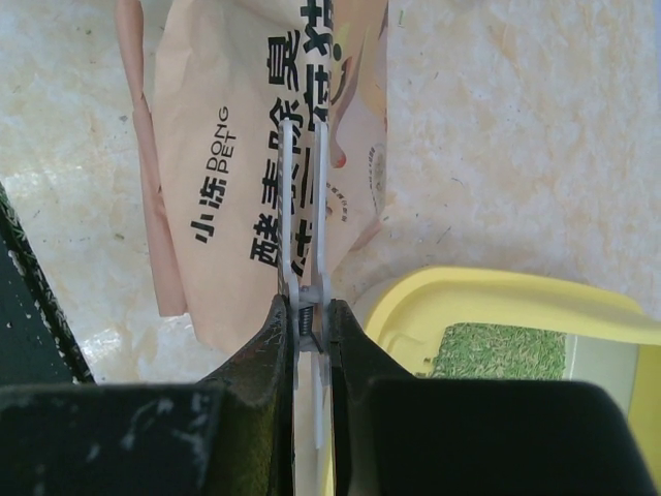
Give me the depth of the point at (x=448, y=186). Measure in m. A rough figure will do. 0.40 m
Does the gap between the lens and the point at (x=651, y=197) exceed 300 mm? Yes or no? yes
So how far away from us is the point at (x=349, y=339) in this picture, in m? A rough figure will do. 0.10 m
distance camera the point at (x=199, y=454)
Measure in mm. 30 mm
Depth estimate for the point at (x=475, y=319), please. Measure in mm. 297 mm
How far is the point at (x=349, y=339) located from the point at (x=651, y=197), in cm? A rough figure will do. 61 cm
